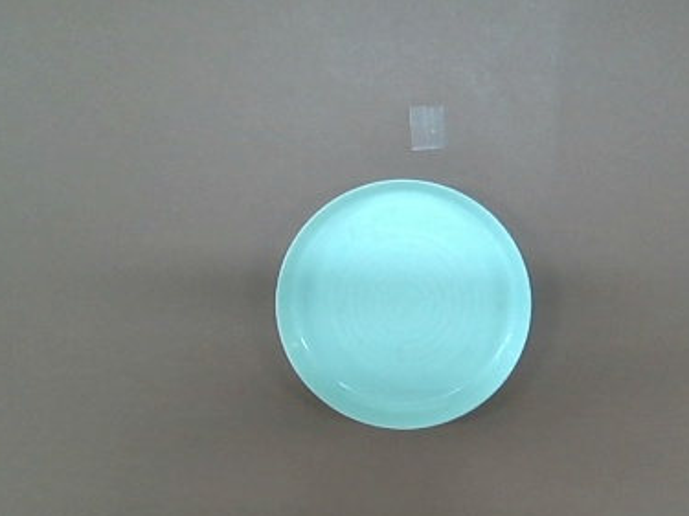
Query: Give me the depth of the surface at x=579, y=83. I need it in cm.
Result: Close to 49.3 centimeters.
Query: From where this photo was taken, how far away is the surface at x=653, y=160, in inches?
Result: It's 19.5 inches away.
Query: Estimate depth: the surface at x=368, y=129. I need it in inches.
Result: About 20.1 inches.
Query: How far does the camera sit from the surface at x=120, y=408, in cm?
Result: It's 55.6 centimeters away.
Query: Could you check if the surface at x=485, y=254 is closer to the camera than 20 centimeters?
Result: no
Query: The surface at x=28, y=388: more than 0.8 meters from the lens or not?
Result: no
